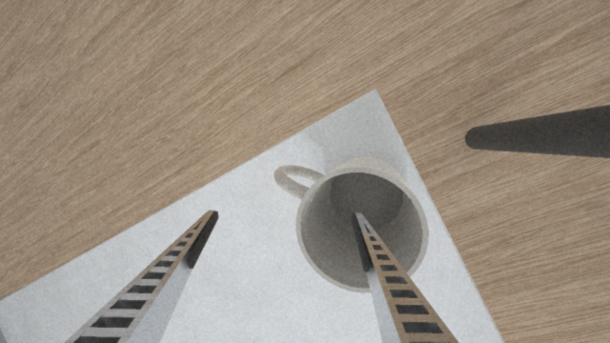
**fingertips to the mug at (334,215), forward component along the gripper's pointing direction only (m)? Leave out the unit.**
0.084

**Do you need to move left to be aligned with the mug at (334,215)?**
No

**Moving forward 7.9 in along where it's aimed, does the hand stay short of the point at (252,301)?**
No

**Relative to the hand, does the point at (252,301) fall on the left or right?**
left

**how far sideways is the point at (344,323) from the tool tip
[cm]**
right by 5.3

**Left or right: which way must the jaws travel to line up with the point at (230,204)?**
left

